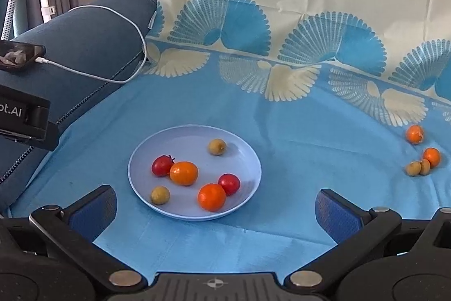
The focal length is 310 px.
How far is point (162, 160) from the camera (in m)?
0.438
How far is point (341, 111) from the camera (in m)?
0.596
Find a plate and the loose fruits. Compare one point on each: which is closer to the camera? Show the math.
Plate: at (195, 136), depth ≈ 51.1 cm
Loose fruits: at (424, 162), depth ≈ 45.3 cm
Depths: 45.3 < 51.1
Closer: loose fruits
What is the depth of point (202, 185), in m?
0.431
